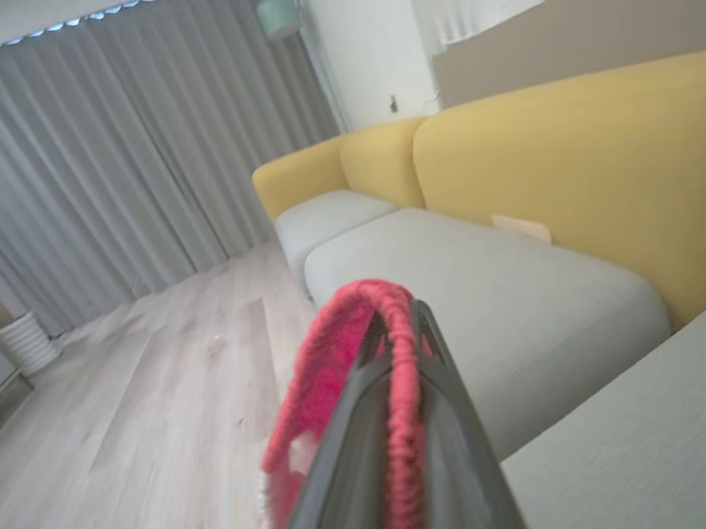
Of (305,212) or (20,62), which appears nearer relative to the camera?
(305,212)

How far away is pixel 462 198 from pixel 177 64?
2963 millimetres

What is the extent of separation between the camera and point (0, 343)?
7.655 ft

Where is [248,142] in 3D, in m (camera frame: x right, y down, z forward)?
(-0.936, -1.111, 3.442)

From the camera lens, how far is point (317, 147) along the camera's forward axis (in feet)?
8.977

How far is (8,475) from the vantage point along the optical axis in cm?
155.8

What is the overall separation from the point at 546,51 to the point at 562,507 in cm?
120.8

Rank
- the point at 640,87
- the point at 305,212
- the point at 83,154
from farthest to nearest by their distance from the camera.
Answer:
1. the point at 83,154
2. the point at 305,212
3. the point at 640,87

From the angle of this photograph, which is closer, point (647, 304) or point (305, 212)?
point (647, 304)

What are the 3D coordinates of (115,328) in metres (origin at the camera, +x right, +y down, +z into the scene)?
(-1.797, 0.495, 2.921)

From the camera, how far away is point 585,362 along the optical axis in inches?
21.69

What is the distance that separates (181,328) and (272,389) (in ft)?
4.028

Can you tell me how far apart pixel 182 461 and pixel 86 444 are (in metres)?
0.637

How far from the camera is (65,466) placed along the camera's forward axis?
4.819 feet

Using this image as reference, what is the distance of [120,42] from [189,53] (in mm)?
488

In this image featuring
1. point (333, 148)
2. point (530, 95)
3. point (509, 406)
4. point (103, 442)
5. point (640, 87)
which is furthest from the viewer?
point (333, 148)

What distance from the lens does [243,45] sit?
3229mm

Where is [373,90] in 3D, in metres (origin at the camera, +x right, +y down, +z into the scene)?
(0.142, -1.140, 2.379)

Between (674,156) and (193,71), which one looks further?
(193,71)

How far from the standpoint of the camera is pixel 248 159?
3.482 metres

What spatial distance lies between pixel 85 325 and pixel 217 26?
110.19 inches

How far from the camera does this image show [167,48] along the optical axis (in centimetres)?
309.2

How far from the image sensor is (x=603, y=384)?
548 millimetres
